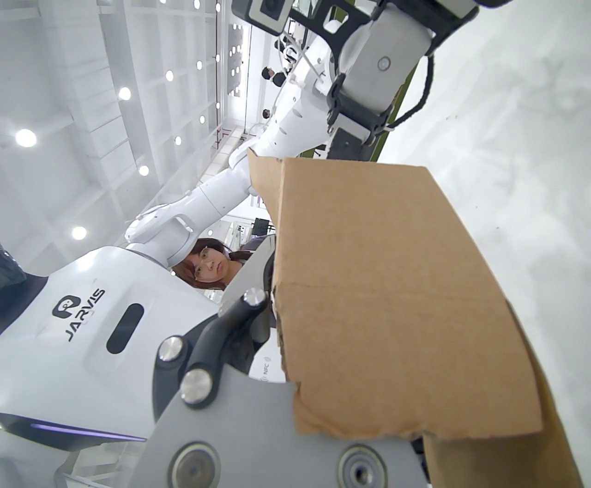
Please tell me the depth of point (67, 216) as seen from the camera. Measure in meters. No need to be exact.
The depth is 3.77 m.
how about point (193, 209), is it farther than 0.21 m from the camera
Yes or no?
yes
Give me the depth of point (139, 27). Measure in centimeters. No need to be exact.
Estimated at 395 cm.
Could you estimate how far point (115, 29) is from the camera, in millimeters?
Looks like 3610 mm.
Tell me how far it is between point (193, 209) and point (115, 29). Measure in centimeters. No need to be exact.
They're about 565 cm apart.
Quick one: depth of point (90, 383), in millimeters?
245 mm or so.
